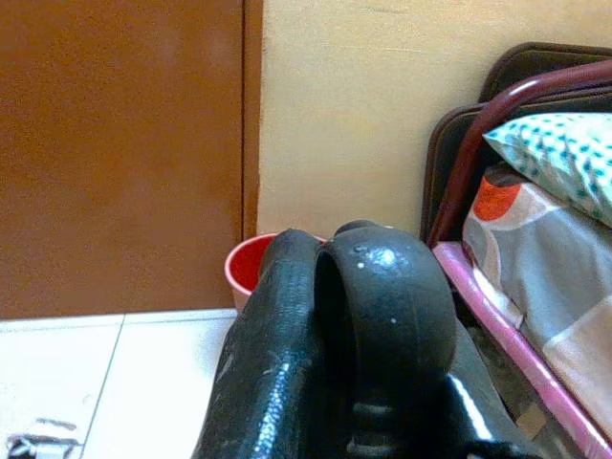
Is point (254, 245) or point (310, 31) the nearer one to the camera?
point (310, 31)

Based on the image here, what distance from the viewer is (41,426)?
806mm

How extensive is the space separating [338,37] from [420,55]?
7.20 inches

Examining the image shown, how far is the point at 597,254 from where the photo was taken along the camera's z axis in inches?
22.60

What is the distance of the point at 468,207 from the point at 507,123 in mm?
201

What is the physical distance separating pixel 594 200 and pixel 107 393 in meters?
1.037

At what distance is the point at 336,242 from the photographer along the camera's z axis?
63mm

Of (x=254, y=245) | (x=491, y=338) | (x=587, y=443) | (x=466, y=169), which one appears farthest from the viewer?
(x=254, y=245)

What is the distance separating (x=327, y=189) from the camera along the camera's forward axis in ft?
3.127

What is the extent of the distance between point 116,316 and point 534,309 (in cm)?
101.0

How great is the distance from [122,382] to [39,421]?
169mm

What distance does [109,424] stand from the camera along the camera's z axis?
32.36 inches

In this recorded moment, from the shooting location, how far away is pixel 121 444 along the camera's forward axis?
2.599ft

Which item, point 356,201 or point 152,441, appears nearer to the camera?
point 152,441

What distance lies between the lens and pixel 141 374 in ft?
3.028

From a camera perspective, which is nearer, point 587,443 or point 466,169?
point 587,443

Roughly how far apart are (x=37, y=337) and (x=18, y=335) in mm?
52

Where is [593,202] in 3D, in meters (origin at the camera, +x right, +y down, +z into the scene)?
(0.438, -0.032, 0.589)

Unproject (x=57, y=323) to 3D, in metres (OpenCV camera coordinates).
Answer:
(-0.675, 0.270, 1.028)

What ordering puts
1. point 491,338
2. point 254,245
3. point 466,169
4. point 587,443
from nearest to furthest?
point 587,443, point 491,338, point 466,169, point 254,245

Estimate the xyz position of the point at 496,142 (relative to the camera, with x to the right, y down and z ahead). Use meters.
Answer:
(0.377, -0.163, 0.769)

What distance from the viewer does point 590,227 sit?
599mm

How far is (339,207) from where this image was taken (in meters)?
0.985
